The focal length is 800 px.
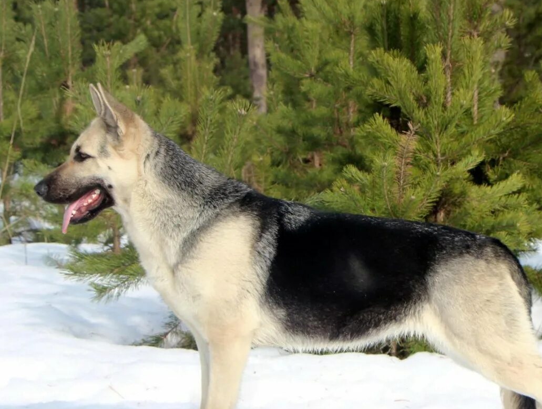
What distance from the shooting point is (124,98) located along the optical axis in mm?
7676

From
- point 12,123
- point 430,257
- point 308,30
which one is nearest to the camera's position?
point 430,257

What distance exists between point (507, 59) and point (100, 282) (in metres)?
7.14

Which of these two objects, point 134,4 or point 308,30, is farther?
point 134,4

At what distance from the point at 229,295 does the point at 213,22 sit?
7639mm

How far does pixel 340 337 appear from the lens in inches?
177

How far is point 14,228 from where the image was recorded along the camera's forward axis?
12.0 metres

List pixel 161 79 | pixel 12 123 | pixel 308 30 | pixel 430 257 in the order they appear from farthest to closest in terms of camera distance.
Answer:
1. pixel 161 79
2. pixel 12 123
3. pixel 308 30
4. pixel 430 257

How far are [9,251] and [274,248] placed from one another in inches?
293

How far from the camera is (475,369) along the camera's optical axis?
4.32 meters

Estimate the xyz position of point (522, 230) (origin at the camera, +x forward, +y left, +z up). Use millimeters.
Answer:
(6359, -2042, -214)

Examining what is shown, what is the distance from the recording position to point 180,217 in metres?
4.74

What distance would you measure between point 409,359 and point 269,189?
88.9 inches

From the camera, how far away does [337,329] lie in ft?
14.7

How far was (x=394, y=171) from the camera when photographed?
6163mm

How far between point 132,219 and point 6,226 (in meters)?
2.88

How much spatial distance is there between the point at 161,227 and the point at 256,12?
51.7 feet

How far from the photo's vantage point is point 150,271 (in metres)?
4.77

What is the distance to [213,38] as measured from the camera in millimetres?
11578

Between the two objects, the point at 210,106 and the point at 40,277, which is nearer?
the point at 210,106

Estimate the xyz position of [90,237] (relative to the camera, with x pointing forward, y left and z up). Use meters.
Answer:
(8.71, 1.94, -0.36)

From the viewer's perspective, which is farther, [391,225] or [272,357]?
[272,357]

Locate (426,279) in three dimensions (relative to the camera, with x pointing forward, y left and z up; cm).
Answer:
(433, -86, -41)
